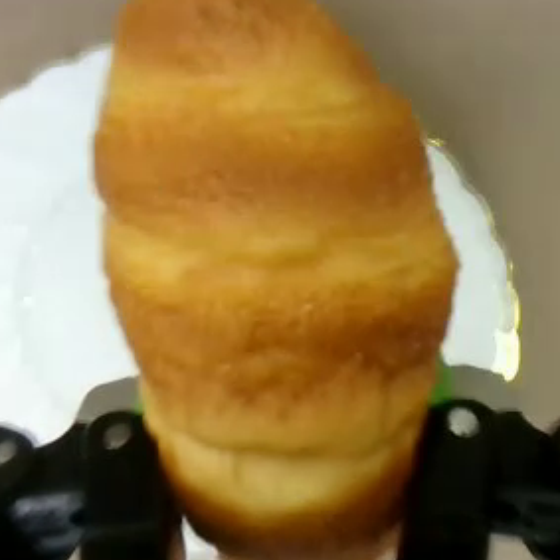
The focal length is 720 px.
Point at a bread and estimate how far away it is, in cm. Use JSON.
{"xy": [281, 260], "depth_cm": 8.9}
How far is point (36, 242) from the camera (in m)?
0.244
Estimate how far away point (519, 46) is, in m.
0.217
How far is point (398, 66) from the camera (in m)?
0.224
